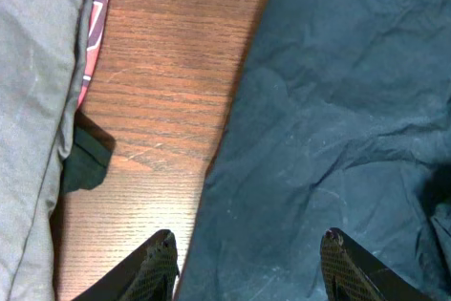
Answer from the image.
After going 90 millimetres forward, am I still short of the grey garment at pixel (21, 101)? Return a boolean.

True

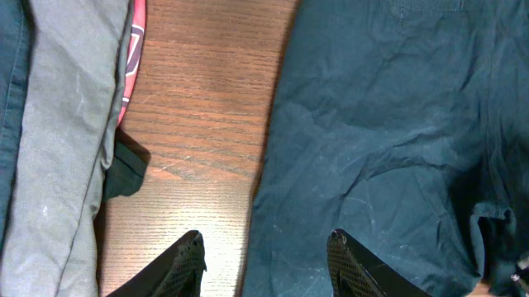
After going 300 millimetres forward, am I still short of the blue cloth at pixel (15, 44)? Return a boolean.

False

